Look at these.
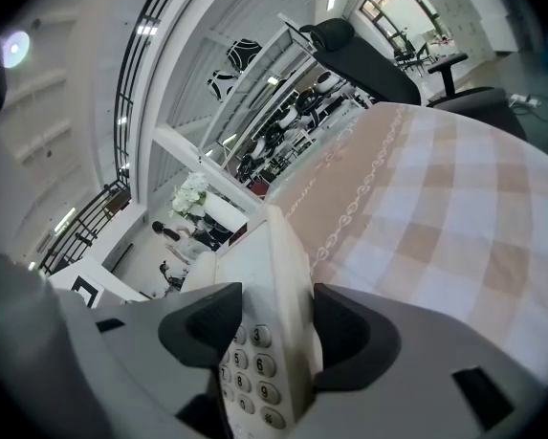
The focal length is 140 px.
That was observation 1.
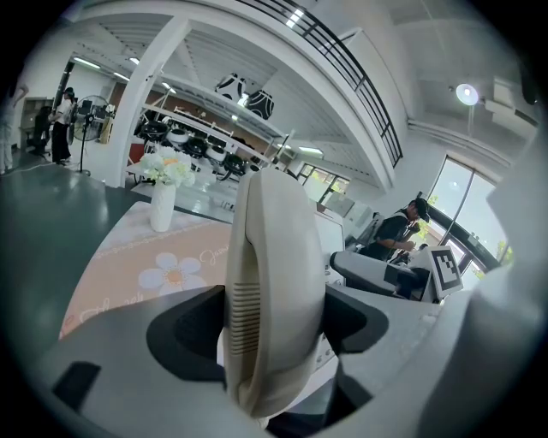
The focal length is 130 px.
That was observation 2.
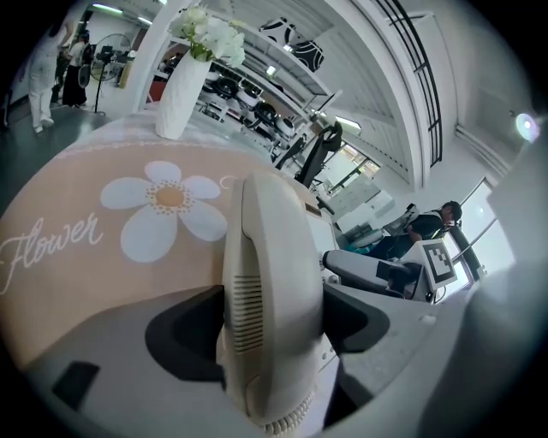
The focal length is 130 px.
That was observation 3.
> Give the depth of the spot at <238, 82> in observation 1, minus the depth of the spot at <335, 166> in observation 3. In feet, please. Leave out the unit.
-11.0
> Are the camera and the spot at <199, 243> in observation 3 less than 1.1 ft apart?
Yes
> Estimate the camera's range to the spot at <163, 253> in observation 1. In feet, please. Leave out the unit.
11.8
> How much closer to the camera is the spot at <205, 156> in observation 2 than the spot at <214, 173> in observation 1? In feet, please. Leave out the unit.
1.7
